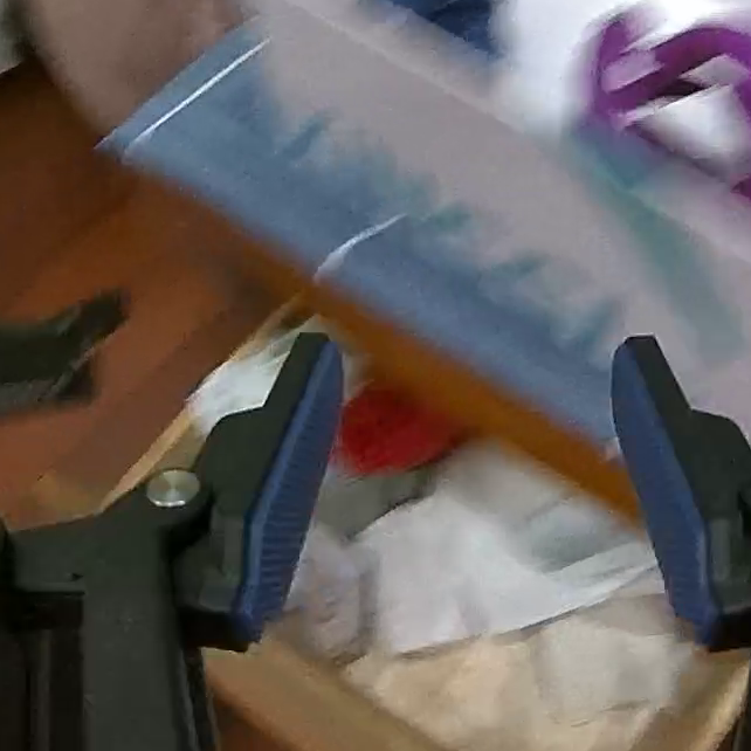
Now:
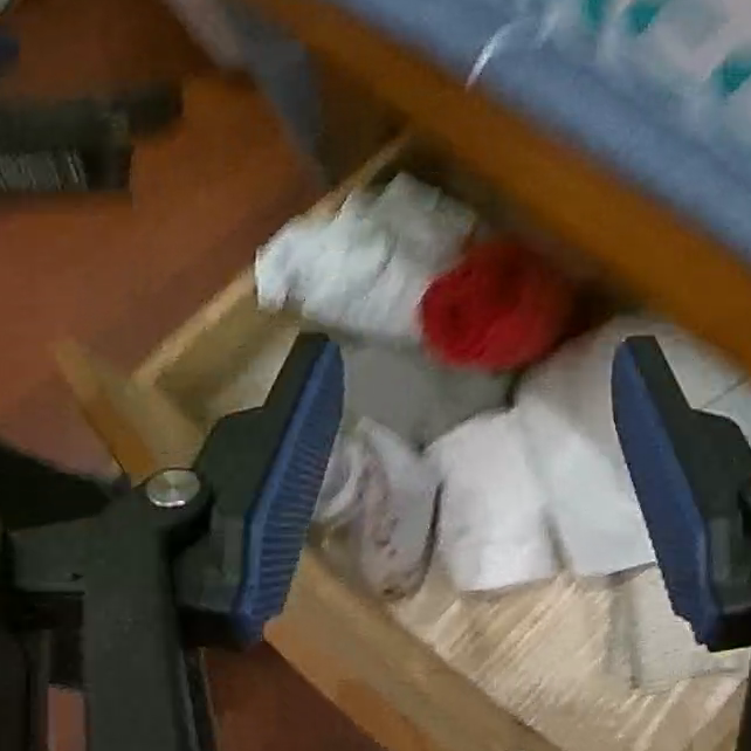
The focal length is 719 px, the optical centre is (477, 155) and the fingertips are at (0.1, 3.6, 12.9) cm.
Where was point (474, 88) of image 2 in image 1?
[321, 286]
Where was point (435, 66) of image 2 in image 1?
[293, 264]
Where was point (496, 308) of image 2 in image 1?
[397, 420]
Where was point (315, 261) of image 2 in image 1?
[244, 392]
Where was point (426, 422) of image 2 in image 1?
[352, 516]
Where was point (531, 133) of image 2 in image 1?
[373, 320]
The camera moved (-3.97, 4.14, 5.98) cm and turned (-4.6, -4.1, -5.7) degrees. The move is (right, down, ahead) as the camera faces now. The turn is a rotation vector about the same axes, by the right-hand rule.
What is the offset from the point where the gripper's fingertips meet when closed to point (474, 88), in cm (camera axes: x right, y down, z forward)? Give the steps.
In image 1: (321, 286)
Lens distortion: small
With the camera's turn undone = (321, 286) rotated by (4.6, 4.1, 5.7) degrees = (366, 213)
Parallax in y = 213 - 88 = 125 px
Pixels from centre = 213 - 155 = 58 px
Depth = (focal length · move down - pixels from centre · move ahead) / parallax = (719 · 4.14 - 58 · 5.98) / 125 = (2976.66 - 346.84) / 125 = 2629.82 / 125 = 21.0 cm
Right of the camera = (x - centre x) · depth / focal length = (474 - 477) · 21.0 / 719 = -0.1 cm
Down from the camera = (y - centre y) · depth / focal length = (88 - 155) · 21.0 / 719 = -2.0 cm
From the fingertips = (right, down, depth) - fingertips = (-0.1, -2.0, 21.0) - (0.1, 3.6, 12.9) = (-0.2, -5.6, 8.1) cm
Is that point where the fingertips would close? no
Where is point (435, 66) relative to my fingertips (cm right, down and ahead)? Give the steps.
In image 1: (293, 264)
Lens distortion: small
With the camera's turn undone = (293, 264) rotated by (4.6, 4.1, 5.7) degrees = (341, 189)
Parallax in y = 189 - 66 = 123 px
Pixels from centre = 189 - 155 = 34 px
Depth = (focal length · move down - pixels from centre · move ahead) / parallax = (719 · 4.14 - 34 · 5.98) / 123 = (2976.66 - 203.32) / 123 = 2773.34 / 123 = 22.5 cm
Right of the camera = (x - centre x) · depth / focal length = (435 - 477) · 22.5 / 719 = -1.3 cm
Down from the camera = (y - centre y) · depth / focal length = (66 - 155) · 22.5 / 719 = -2.8 cm
From the fingertips = (right, down, depth) - fingertips = (-1.3, -2.8, 22.5) - (0.1, 3.6, 12.9) = (-1.4, -6.4, 9.6) cm
Is that point where the fingertips would close? no
